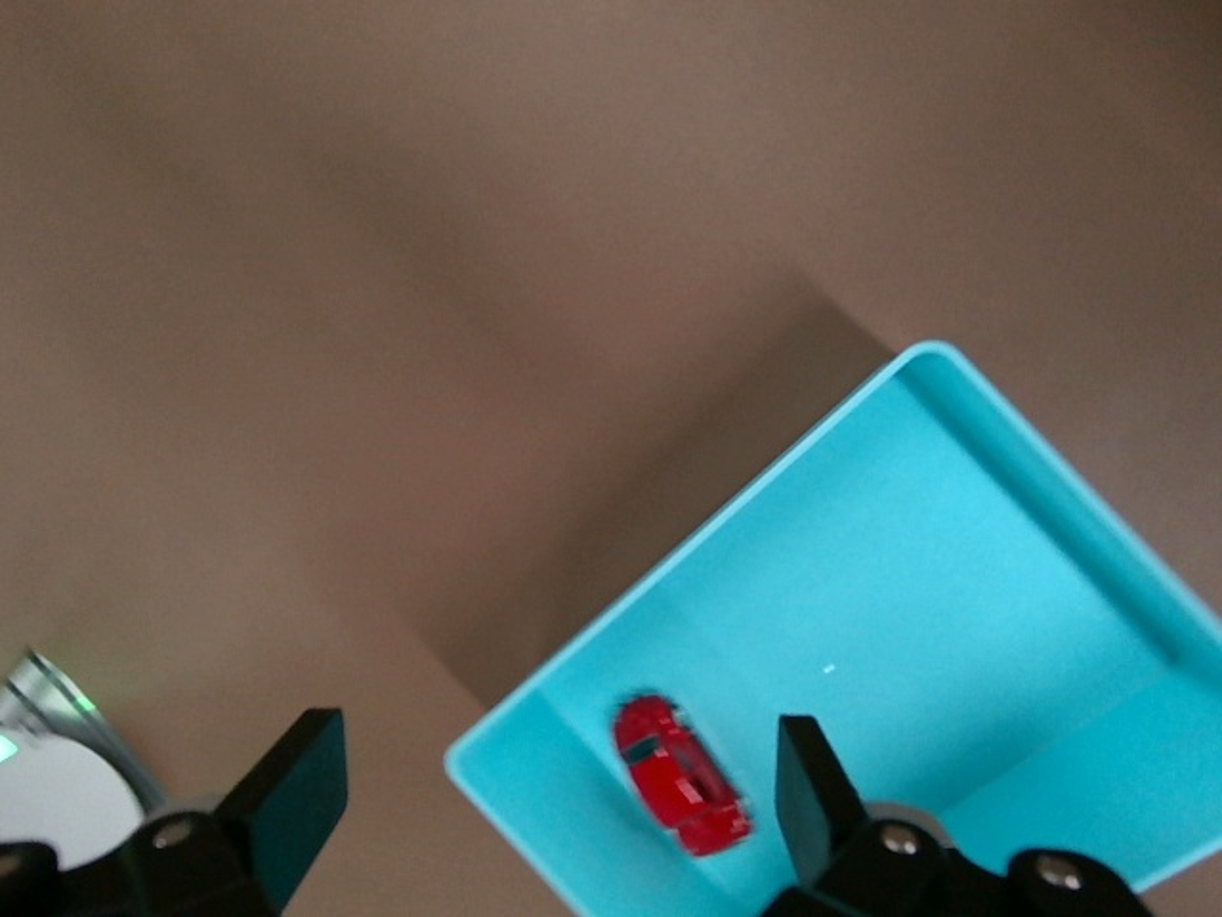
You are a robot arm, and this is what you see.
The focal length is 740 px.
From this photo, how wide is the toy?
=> 4.4 cm
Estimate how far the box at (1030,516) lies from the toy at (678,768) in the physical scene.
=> 22.8 cm
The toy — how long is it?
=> 9.3 cm
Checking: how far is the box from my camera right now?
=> 38.3 cm
